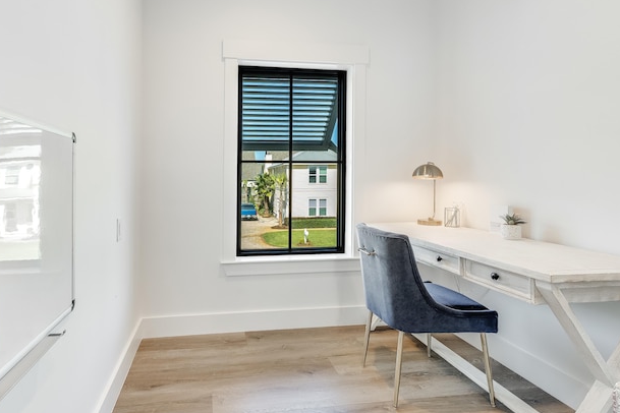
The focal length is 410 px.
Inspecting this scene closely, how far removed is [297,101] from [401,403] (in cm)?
225

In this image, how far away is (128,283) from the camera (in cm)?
253

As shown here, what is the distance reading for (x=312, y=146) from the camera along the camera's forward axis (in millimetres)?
3295

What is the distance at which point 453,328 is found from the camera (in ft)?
6.66

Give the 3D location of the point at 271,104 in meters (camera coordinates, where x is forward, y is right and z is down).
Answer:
(3.21, -0.30, -0.80)

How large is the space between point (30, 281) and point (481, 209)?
254 centimetres

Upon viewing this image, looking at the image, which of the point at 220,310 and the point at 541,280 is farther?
the point at 220,310

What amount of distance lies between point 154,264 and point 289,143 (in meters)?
1.36

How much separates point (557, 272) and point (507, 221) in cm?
88

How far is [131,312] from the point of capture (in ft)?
8.59

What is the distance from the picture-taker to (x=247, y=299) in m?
3.08

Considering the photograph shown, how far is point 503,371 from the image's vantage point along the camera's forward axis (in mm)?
2417

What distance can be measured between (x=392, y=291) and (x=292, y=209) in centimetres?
141

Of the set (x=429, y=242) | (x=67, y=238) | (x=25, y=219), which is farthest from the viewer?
(x=429, y=242)

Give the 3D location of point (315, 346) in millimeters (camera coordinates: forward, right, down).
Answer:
(2788, 36, 958)

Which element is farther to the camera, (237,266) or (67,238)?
(237,266)

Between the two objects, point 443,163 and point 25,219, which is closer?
point 25,219

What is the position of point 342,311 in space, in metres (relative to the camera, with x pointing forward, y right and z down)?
(3.20, 0.26, 0.83)

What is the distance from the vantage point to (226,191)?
119 inches

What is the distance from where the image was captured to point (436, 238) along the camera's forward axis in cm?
238

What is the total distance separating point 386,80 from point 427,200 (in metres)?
1.02

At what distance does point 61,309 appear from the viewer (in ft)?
4.10

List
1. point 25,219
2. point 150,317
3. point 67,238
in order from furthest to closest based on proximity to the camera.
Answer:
point 150,317 → point 67,238 → point 25,219
